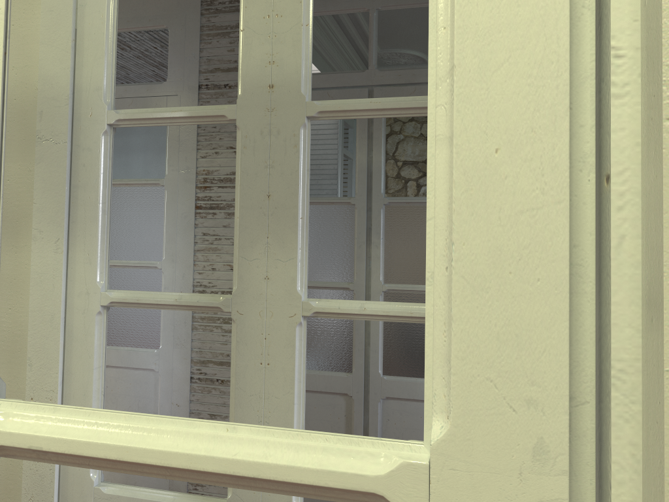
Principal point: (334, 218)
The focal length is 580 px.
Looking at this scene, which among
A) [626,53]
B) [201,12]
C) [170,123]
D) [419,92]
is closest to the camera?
[626,53]

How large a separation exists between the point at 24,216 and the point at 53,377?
0.40 metres

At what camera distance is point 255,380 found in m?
1.28

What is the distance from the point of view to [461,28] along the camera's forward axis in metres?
0.35

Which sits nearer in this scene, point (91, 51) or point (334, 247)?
point (91, 51)

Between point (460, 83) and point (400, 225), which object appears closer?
point (460, 83)

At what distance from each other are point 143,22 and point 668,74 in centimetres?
324

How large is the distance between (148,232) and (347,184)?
3.63 feet

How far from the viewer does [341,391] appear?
2.76m

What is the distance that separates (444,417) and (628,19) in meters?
0.25

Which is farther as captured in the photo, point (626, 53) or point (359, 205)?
point (359, 205)

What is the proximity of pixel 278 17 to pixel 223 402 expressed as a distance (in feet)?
7.11

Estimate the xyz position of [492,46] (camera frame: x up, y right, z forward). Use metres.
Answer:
(0.10, 0.09, 0.34)

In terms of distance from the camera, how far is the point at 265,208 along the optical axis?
4.22 feet

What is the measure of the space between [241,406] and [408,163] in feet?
5.60

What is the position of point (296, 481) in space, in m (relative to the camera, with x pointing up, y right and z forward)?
(-0.16, -0.02, 0.36)

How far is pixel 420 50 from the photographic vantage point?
2755mm

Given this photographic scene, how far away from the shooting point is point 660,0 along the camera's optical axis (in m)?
0.29

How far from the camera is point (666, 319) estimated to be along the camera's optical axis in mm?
278

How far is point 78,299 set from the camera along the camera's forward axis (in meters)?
1.40

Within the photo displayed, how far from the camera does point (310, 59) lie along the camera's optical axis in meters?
1.29

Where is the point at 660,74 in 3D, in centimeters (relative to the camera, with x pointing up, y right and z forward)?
(7, 16, 29)

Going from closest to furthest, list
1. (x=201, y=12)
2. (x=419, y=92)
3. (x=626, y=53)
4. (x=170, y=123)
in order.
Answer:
(x=626, y=53)
(x=170, y=123)
(x=419, y=92)
(x=201, y=12)
